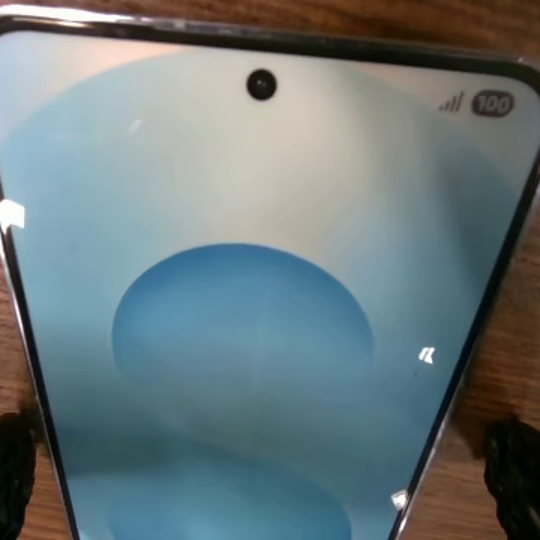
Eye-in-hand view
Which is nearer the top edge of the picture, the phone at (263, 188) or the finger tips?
the phone at (263, 188)

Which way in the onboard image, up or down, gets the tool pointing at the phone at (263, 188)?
up

